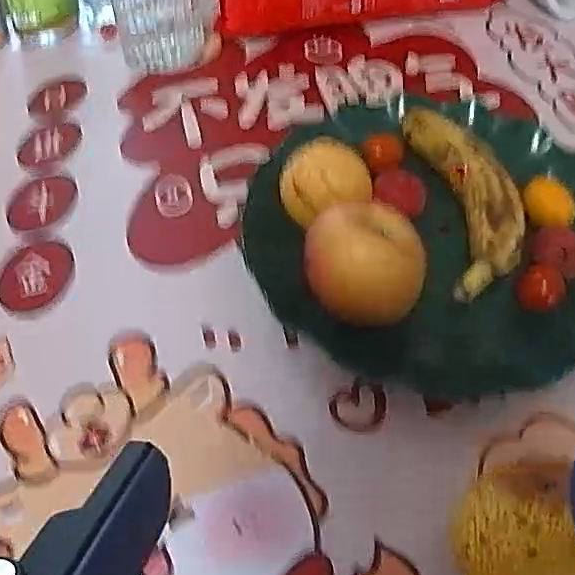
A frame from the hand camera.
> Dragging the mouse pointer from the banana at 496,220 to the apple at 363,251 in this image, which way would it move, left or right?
left
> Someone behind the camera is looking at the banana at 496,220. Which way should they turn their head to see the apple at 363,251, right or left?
left
